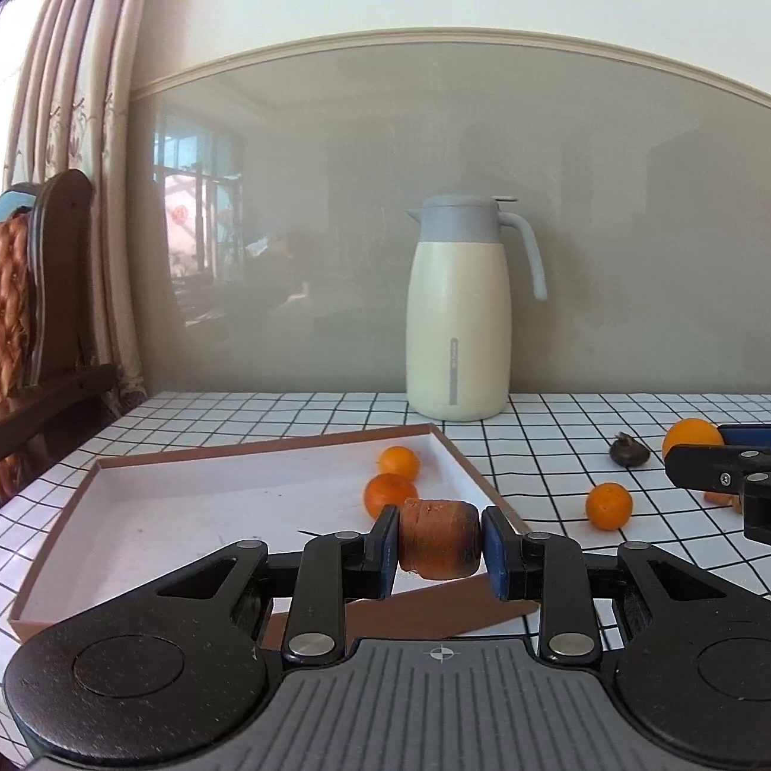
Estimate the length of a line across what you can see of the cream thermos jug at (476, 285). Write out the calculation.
Physical span ≈ 26.8 cm
Endpoints: (475, 419), (477, 196)
Span in pixels = sqrt((477 - 475)^2 + (419 - 196)^2) = 223 px
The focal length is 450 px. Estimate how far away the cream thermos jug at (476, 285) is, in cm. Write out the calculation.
Depth = focal length * physical span / span in pixels = 450 * 26.8 / 223 = 54.1 cm
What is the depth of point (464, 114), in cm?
54.4
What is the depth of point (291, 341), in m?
0.660
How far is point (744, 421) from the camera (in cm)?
54.7
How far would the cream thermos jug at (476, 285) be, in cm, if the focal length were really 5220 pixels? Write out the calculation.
Depth = focal length * physical span / span in pixels = 5220 * 26.8 / 223 = 627.3 cm
